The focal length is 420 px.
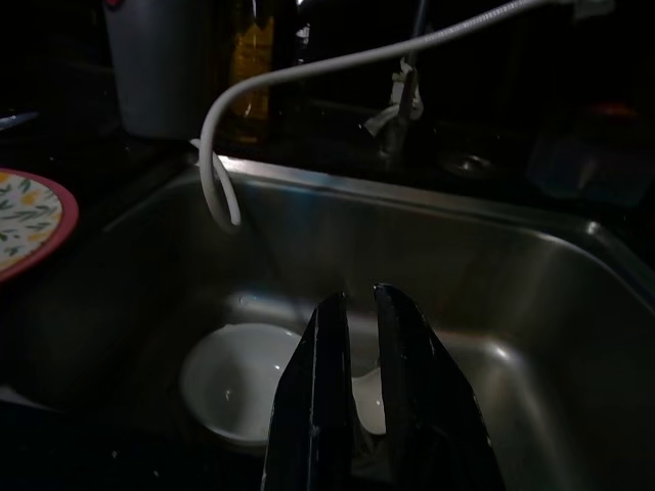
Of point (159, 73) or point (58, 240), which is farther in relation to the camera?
point (159, 73)

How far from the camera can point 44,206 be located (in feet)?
0.925

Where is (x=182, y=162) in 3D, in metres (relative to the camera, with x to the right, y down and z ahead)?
(-0.170, -0.088, 0.485)

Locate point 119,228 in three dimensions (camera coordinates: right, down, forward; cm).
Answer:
(-18.8, -0.7, 37.0)

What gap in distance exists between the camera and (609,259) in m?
0.429

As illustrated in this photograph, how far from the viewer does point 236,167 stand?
1.610 feet

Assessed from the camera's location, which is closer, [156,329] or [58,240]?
[58,240]

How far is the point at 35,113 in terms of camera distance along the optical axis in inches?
18.25

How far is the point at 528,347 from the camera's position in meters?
0.487

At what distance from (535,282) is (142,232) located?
0.436m

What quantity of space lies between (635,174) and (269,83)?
42.6 cm

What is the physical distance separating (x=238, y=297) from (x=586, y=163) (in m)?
0.457

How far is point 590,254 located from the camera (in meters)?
0.440

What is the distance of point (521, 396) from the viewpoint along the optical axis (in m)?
0.465

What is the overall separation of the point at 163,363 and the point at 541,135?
517 mm

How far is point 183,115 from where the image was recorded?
1.561 feet

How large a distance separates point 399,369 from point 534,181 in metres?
0.502

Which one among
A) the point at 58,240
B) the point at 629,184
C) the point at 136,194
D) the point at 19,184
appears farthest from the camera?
the point at 629,184

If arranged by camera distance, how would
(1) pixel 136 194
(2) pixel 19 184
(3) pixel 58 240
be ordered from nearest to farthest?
(3) pixel 58 240, (2) pixel 19 184, (1) pixel 136 194

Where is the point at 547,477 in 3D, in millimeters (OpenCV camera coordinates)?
(213, 233, 388)

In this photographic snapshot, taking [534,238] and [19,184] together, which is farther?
[534,238]

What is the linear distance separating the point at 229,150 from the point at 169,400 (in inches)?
11.52

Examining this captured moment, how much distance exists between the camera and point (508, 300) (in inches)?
19.42
